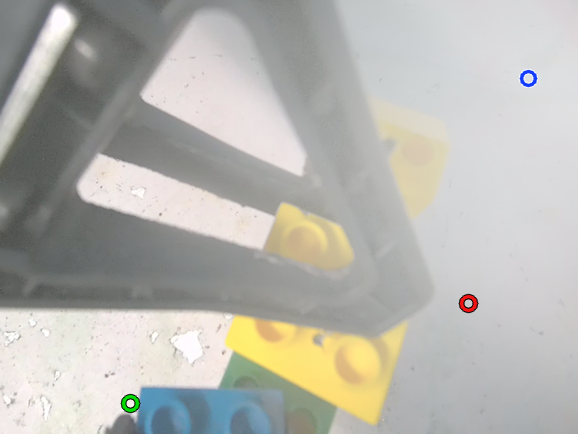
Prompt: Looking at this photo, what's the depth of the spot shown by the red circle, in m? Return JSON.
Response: {"result_m": 0.233}

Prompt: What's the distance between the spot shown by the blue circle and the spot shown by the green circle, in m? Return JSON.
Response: {"result_m": 0.282}

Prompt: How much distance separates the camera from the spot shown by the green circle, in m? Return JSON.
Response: {"result_m": 0.203}

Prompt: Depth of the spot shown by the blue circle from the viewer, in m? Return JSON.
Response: {"result_m": 0.274}

